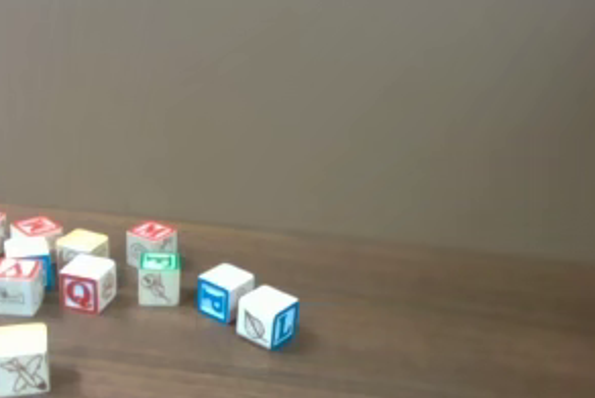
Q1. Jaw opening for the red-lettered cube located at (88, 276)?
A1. about 38 mm

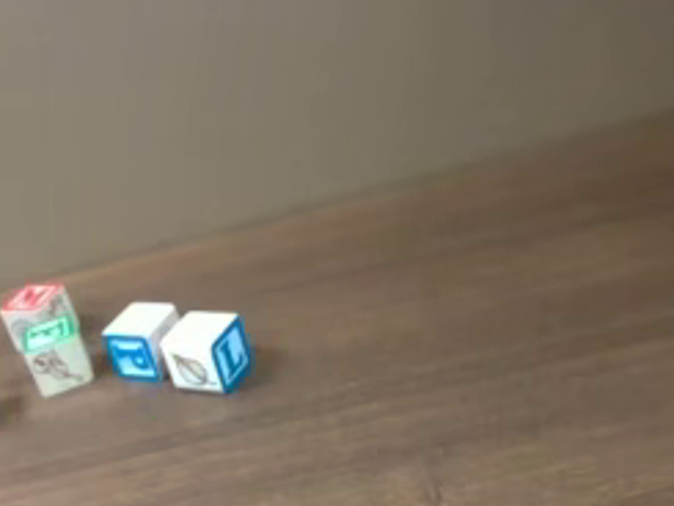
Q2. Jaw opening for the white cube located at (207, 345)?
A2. about 43 mm

